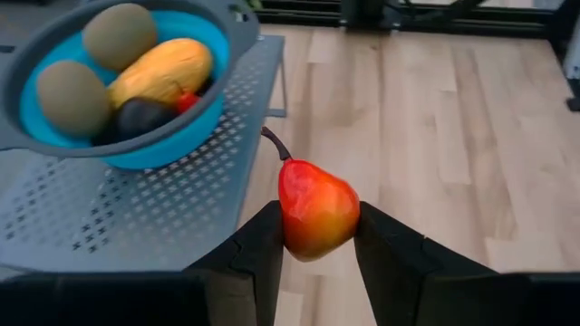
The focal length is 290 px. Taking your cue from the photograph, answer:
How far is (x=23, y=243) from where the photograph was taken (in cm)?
25.2

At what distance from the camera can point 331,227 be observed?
9.0 cm

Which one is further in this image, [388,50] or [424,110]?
[388,50]

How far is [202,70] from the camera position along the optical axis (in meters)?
0.291

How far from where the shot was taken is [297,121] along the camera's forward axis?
503 millimetres

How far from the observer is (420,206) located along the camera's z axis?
0.417 meters

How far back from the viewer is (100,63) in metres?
0.284

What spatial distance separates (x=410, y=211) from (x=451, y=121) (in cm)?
18.8

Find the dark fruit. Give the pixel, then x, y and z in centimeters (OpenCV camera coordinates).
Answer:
[140, 115], at (-12.9, -4.3, 24.9)

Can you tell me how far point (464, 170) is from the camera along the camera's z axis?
0.442 m

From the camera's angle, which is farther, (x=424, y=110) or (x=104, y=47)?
(x=424, y=110)

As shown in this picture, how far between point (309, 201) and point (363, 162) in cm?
38.0

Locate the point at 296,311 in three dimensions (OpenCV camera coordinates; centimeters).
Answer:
(0.5, 17.6, 35.5)

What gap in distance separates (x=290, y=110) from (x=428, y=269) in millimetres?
472

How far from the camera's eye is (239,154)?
0.289 meters

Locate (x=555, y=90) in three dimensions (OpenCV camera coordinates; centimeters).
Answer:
(46.8, -13.5, 51.6)

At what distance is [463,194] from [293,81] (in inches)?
13.48

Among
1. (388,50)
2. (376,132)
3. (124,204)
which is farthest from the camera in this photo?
(388,50)
